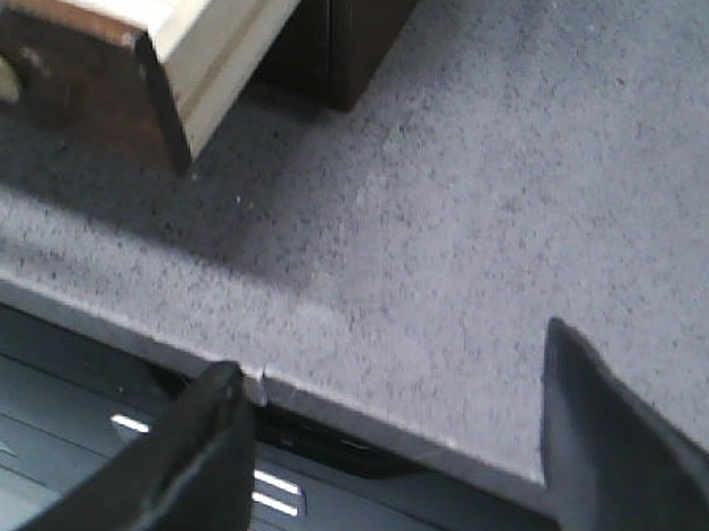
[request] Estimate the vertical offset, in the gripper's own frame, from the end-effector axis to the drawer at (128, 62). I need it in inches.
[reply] 1.0 inches up.
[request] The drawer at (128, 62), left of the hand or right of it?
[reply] Left.
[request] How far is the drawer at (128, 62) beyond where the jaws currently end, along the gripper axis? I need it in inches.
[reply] 6.0 inches.
